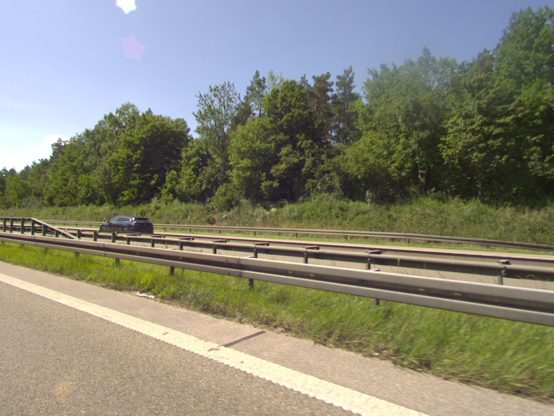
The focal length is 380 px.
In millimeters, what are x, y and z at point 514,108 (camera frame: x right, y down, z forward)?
(15439, -6362, 26385)

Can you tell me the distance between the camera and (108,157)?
2396 inches

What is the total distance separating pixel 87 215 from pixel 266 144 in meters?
34.2

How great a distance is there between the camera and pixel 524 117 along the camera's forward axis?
26.7 meters

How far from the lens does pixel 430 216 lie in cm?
2685

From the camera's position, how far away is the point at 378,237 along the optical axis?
24375 millimetres

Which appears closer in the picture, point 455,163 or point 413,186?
point 455,163

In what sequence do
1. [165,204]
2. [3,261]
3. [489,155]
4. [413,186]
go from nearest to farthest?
[3,261], [489,155], [413,186], [165,204]

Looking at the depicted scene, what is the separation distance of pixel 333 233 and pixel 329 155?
655 inches

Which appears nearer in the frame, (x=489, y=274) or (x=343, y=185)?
(x=489, y=274)

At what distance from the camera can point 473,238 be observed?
21.7 metres

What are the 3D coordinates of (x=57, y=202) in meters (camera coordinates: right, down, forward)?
(-38.12, -0.93, 62.24)

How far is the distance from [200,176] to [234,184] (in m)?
5.60

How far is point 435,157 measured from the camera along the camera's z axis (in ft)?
96.9

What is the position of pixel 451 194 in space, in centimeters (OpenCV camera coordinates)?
(1282, -97, 2945)

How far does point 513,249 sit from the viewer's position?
20.6 metres

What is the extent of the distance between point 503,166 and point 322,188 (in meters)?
14.1

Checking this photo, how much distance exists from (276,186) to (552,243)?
69.5 feet

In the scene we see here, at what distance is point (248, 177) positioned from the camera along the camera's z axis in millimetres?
37933

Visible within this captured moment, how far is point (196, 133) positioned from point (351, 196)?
874 inches

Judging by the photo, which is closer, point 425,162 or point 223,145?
point 425,162

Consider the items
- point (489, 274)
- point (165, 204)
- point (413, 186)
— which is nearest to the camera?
point (489, 274)

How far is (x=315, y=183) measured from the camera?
35.1 meters
